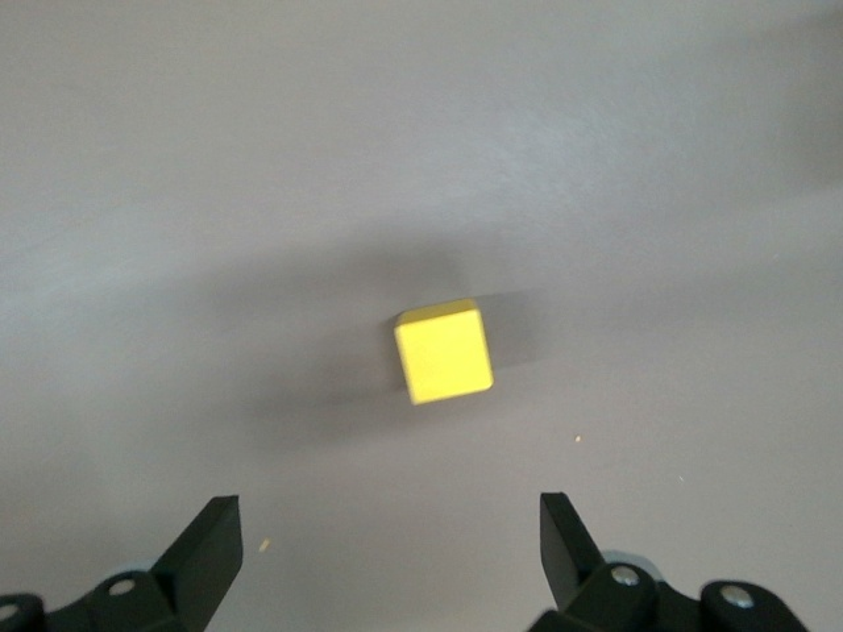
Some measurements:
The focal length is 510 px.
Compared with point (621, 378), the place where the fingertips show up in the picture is lower.
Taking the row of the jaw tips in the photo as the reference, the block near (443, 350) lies above it.
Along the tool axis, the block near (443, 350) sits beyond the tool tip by 14.3cm.
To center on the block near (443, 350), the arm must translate right.
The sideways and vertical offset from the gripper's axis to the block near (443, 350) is 2.3cm right and 2.4cm up.
